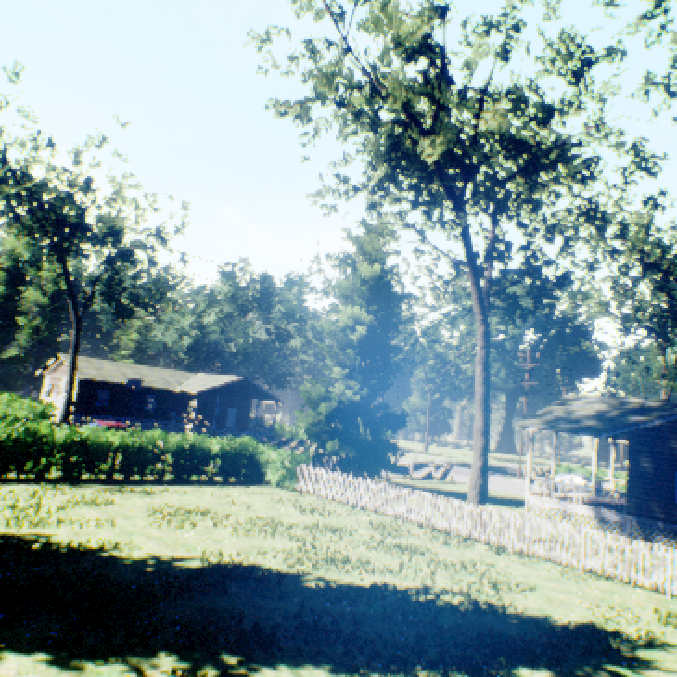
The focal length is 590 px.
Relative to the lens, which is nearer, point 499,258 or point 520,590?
point 520,590

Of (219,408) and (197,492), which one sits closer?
(197,492)

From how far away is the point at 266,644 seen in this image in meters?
10.3

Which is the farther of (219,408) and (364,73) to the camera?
(219,408)

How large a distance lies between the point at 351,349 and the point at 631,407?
15398 mm

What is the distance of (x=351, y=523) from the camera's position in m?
22.5

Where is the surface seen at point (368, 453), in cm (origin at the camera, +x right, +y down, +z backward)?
(182, 704, -3657)

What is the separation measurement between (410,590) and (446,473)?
3046 cm

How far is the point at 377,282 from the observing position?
3663cm

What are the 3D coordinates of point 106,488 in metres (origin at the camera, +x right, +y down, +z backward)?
(-9.21, 5.95, -23.87)

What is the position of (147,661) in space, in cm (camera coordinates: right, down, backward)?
(-290, 489, -914)

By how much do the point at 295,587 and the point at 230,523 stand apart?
641 centimetres

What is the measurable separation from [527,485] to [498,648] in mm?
20416

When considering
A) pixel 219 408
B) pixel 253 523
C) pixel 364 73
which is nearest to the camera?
pixel 253 523

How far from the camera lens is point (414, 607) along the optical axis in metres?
13.1

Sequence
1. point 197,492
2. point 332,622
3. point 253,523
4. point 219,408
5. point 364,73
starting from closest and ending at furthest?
point 332,622, point 253,523, point 364,73, point 197,492, point 219,408

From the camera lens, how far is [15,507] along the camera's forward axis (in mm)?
18423

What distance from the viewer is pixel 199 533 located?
59.1ft

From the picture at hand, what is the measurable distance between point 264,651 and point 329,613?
2.43m

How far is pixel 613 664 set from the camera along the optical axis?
11.2 metres

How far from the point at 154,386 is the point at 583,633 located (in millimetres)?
54425

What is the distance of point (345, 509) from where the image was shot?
25.8 metres

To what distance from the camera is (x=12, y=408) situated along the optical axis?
1729 inches
